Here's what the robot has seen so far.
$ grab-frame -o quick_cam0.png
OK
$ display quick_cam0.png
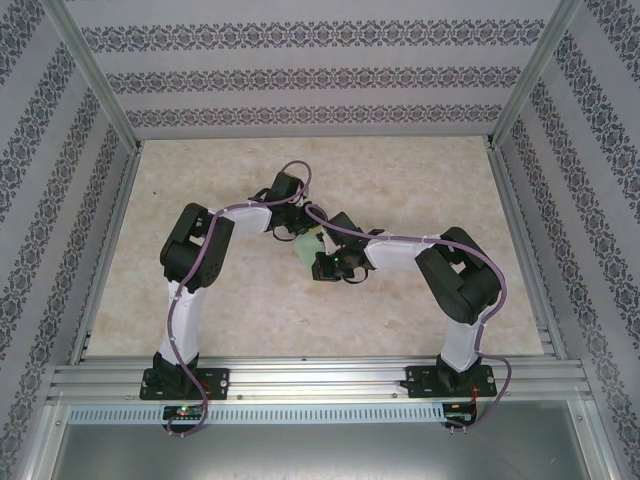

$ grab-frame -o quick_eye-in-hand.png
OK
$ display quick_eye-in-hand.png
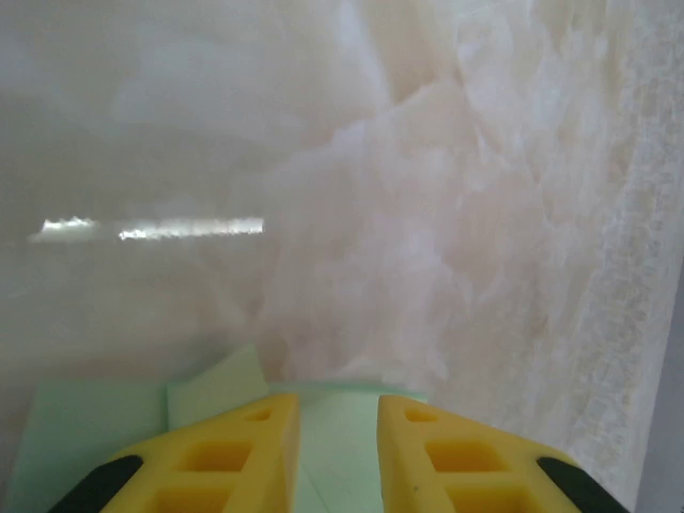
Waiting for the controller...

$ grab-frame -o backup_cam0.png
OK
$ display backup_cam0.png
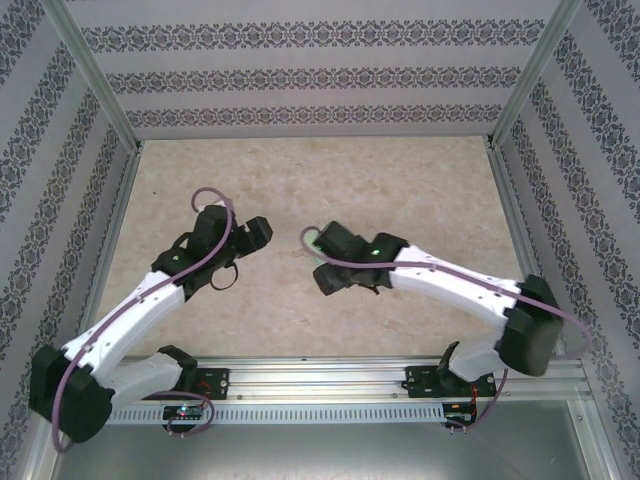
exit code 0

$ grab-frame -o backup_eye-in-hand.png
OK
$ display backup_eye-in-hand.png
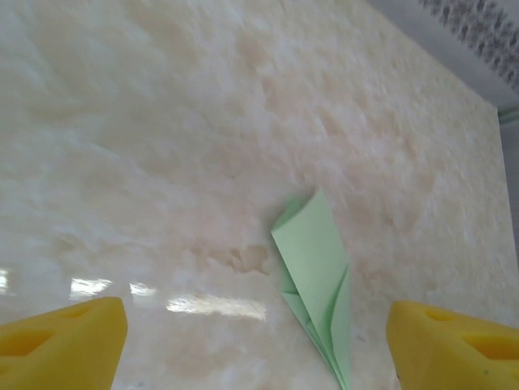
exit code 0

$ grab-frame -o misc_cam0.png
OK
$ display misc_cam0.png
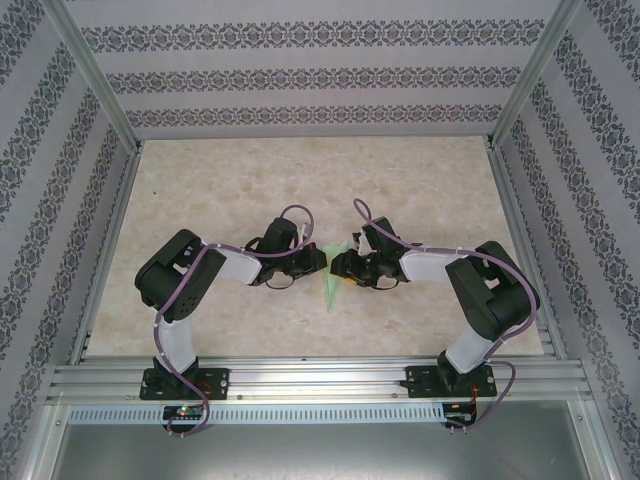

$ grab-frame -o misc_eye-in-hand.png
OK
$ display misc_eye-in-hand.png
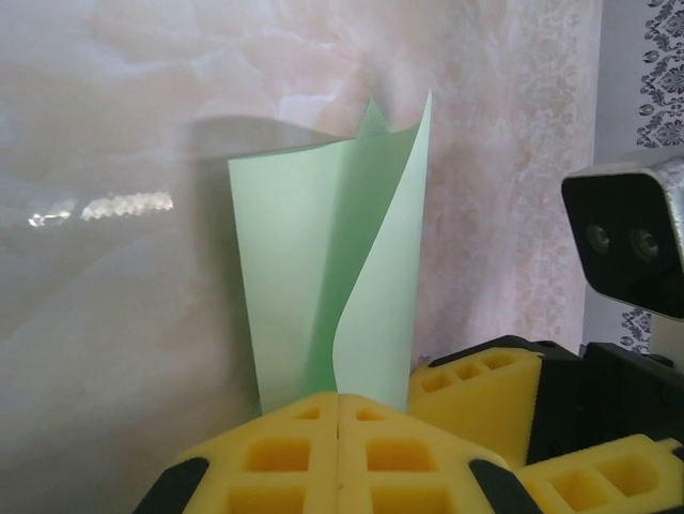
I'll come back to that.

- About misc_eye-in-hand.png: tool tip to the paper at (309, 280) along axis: 12 millimetres
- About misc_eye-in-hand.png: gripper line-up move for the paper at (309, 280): 7 millimetres to the left / 28 millimetres up
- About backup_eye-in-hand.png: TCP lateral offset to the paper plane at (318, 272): 63 millimetres to the right
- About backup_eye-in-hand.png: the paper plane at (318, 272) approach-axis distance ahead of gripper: 190 millimetres
